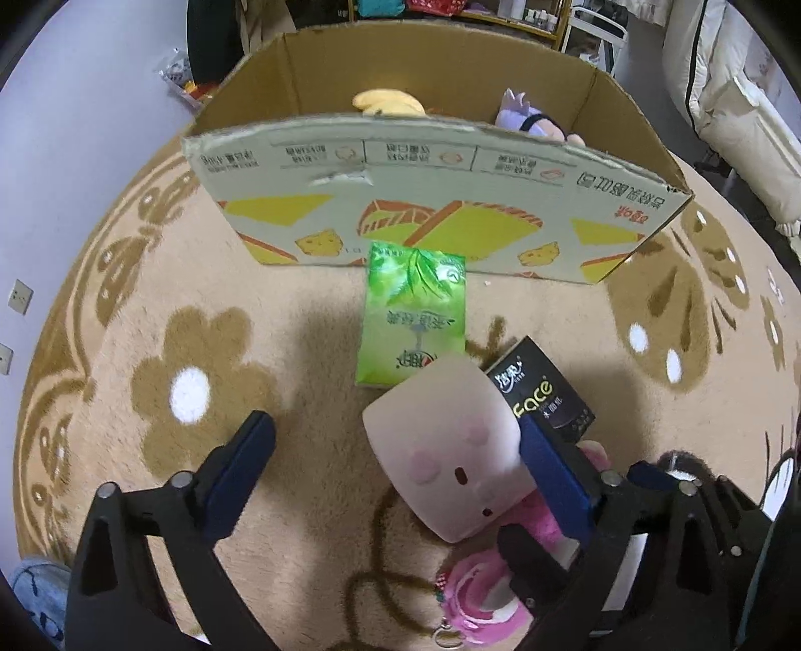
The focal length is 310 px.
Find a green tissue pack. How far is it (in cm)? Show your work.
Pixel: (413, 313)
Edges: (363, 313), (465, 324)
Span in pixels = sqrt((465 - 363)**2 + (324 - 313)**2) = 103 px
Physical span ~ 5.2 cm
Depth = focal length * physical span / span in pixels = 310 * 5.2 / 103 = 15.7 cm
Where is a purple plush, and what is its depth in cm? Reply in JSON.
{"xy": [523, 120], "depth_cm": 16.5}
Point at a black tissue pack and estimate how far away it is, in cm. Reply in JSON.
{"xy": [548, 401], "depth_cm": 14.5}
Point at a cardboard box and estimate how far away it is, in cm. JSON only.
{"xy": [431, 201], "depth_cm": 12.9}
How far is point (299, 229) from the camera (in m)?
0.153
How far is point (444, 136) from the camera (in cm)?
9.2
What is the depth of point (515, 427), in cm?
10.7
